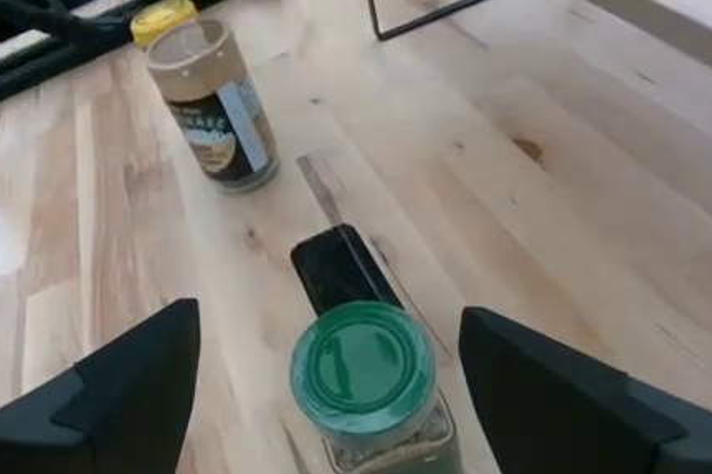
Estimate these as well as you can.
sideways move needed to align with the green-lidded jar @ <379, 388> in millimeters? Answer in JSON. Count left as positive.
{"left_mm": -17}
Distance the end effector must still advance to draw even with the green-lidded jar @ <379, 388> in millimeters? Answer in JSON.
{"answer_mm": 35}
